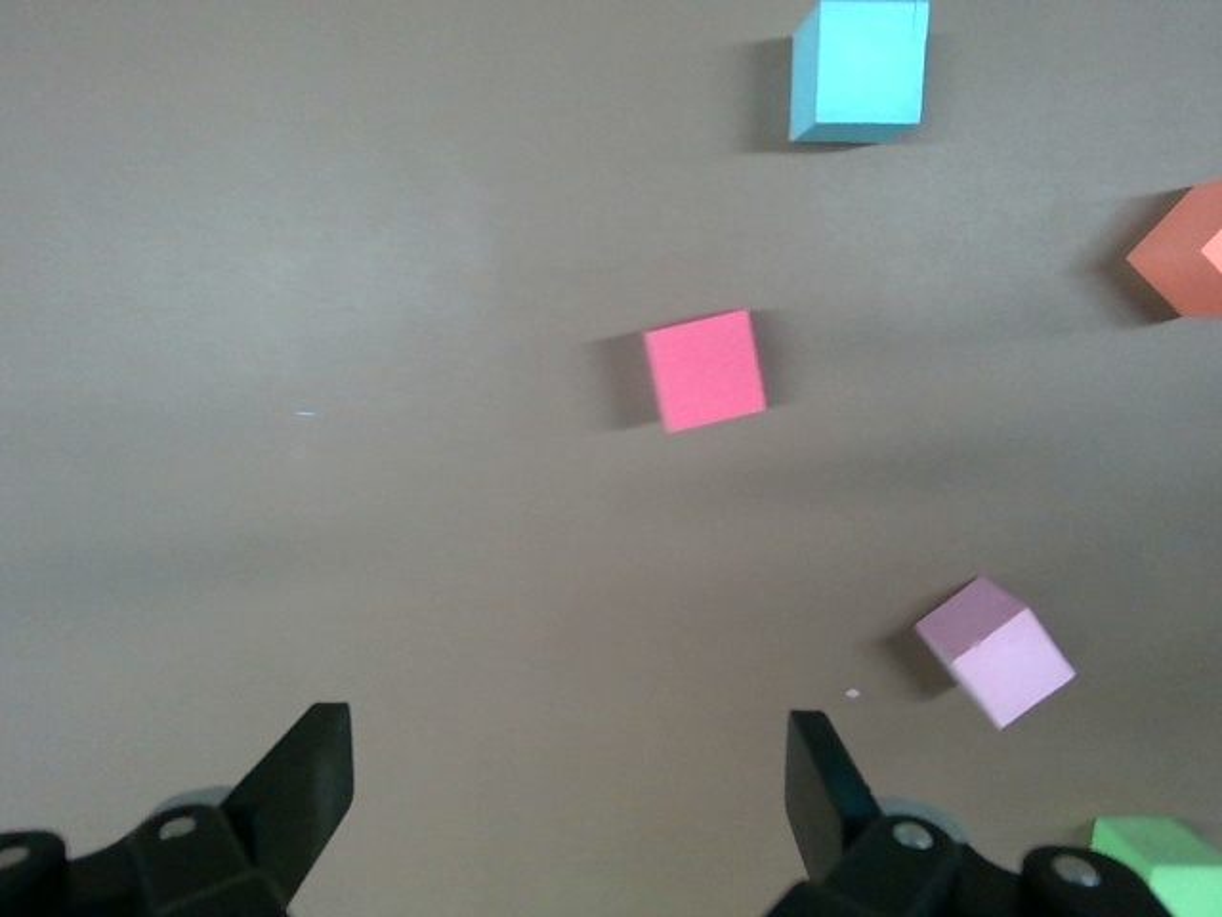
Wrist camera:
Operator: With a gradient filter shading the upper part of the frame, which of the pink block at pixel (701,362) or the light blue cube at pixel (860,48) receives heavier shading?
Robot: the light blue cube
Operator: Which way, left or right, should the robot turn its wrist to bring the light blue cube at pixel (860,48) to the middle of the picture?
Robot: right
